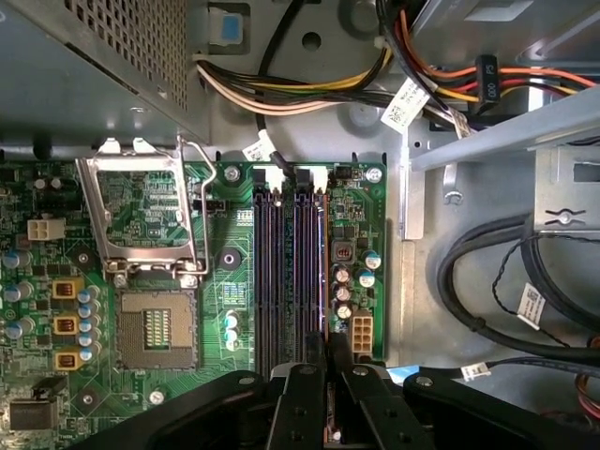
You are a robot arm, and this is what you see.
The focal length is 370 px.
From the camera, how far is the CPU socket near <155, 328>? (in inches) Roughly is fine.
8 in
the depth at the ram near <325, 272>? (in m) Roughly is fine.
0.18 m
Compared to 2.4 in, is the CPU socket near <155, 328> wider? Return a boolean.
false
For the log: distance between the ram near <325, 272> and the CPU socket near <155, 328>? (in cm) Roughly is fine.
9 cm
